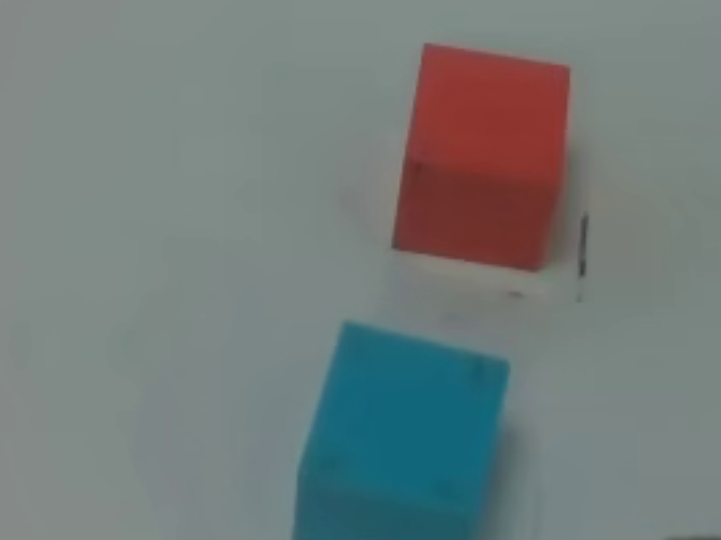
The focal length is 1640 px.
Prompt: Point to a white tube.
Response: No white tube in view, so I can't say.

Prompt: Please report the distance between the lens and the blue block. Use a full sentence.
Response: The depth of the blue block is 36.1 centimeters.

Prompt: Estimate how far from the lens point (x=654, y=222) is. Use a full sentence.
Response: In camera coordinates, point (x=654, y=222) has a depth of 44.6 centimeters.

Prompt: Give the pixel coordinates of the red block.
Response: (x=484, y=152)

